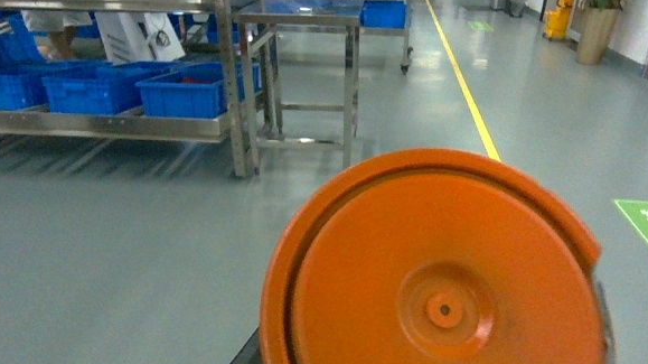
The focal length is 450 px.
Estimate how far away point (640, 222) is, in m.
2.01
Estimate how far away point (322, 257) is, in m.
0.07
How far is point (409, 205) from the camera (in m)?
0.07
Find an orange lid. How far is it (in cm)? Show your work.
Pixel: (432, 328)
Opposite edges: (262, 306), (598, 306)
Apparent span = 598 - 262 = 336 px
Actual span ≈ 5.0 cm
Distance = focal length · actual span / apparent span = 450 · 5.0 / 336 = 6.7 cm
